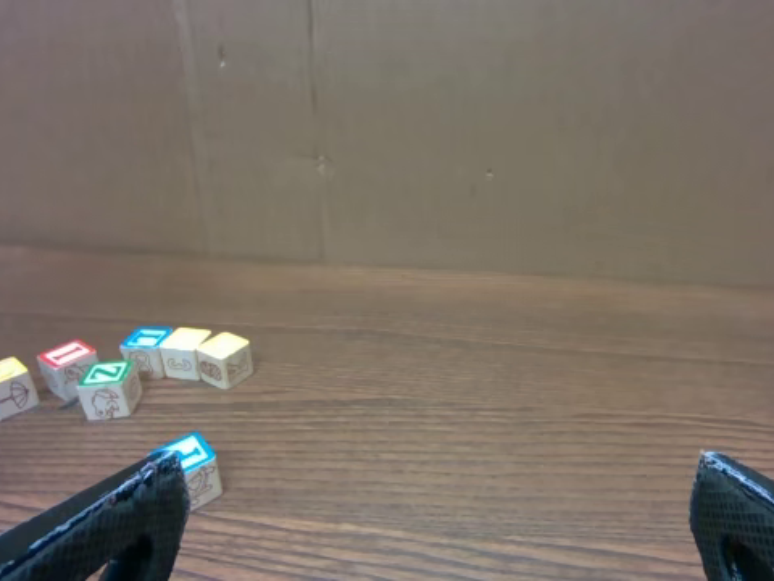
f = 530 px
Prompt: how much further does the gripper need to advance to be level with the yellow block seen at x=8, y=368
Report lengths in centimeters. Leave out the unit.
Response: 24.3

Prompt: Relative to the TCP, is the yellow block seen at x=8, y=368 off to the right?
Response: Nope

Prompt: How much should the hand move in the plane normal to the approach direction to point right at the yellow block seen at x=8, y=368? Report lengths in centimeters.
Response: left by 31.1 and down by 13.8

